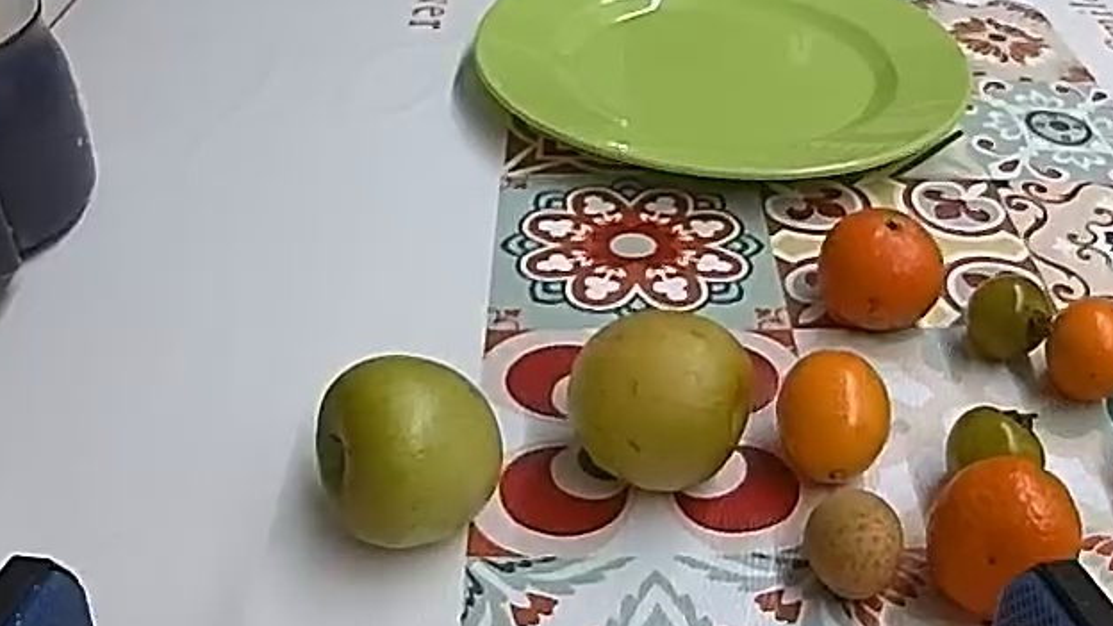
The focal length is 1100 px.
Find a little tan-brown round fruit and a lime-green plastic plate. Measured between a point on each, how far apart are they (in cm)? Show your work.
Little tan-brown round fruit: at (857, 528), depth ≈ 26.0 cm
Lime-green plastic plate: at (689, 63), depth ≈ 49.9 cm
Offset in the image plane ≈ 15.7 cm
Depth offset = 49.9 − 26.0 = 23.9 cm
Distance = √(offset in the image plane² + depth offset²) = √(15.7² + 23.9²) = 28.6 cm
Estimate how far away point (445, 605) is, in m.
0.27
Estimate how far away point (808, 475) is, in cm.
29.2
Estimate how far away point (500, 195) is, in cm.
42.2
